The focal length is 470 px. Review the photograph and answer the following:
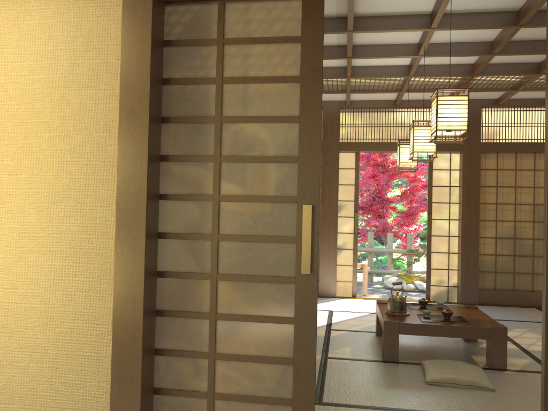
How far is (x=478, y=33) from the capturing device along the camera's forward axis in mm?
4591

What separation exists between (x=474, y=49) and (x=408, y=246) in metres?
5.55

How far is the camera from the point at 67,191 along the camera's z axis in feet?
7.05

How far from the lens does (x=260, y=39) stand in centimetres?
216

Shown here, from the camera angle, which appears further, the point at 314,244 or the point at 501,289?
the point at 501,289

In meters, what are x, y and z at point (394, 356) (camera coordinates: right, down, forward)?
(1.03, 1.29, 4.05)

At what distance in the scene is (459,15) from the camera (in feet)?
13.5

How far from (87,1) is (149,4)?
323mm

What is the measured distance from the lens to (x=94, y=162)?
213cm

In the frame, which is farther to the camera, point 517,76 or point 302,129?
point 517,76

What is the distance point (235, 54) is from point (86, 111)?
721 mm

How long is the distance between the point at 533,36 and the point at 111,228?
4450mm

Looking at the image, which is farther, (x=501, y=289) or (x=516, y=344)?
(x=501, y=289)

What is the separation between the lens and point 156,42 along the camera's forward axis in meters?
2.10

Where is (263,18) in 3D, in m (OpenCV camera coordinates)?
(-0.05, -0.85, 2.16)

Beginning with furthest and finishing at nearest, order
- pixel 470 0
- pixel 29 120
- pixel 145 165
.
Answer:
pixel 470 0, pixel 29 120, pixel 145 165

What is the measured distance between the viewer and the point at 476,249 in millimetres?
6876

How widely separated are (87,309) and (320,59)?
1524mm

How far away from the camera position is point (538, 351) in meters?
4.51

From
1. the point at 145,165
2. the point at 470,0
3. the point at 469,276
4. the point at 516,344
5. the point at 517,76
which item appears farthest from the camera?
the point at 469,276

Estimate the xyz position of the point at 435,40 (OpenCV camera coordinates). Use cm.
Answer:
(163, -166, 478)

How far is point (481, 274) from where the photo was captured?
6947mm

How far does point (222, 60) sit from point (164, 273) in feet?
3.34
